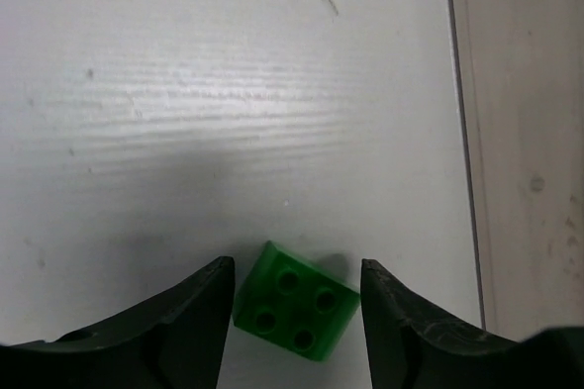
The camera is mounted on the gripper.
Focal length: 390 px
1. From the wrist camera view, how far is the green lego near (291, 304) from the fingertips in m? Leave out the unit.
0.016
